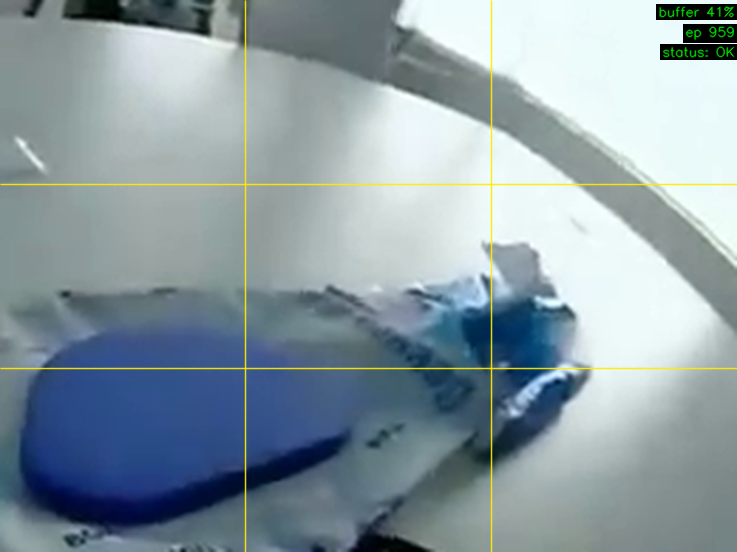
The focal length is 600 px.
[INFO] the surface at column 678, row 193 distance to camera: 6.6 feet
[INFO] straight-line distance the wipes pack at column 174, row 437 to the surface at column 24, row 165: 0.8 feet
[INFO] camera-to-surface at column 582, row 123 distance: 7.5 feet
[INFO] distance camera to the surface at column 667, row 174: 6.7 feet
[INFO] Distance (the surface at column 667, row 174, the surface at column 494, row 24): 3.2 feet
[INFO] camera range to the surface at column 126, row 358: 0.6 feet
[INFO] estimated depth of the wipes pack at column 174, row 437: 0.5 feet
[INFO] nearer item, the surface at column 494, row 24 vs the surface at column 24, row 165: The surface at column 24, row 165
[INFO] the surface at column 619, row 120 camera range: 7.1 feet
